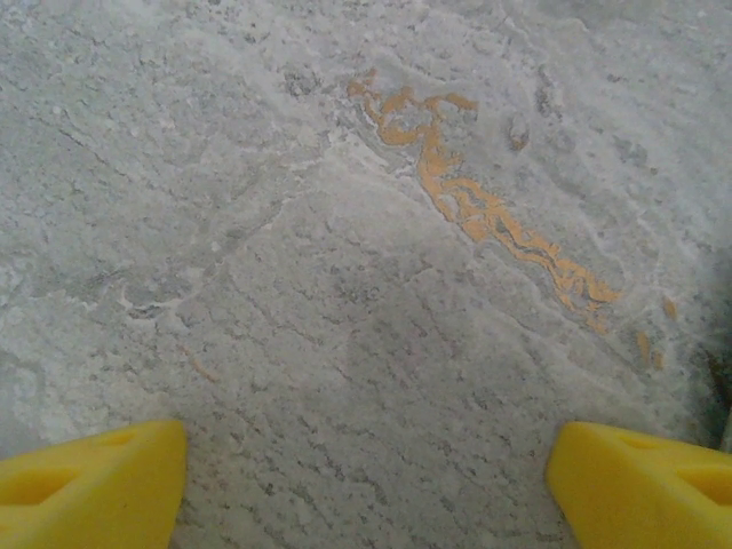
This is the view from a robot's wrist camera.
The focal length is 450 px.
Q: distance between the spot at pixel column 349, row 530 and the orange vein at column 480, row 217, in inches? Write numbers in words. three inches
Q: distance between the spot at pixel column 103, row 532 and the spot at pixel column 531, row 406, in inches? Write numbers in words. three inches
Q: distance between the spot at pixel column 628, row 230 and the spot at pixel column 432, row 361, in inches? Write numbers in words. two inches
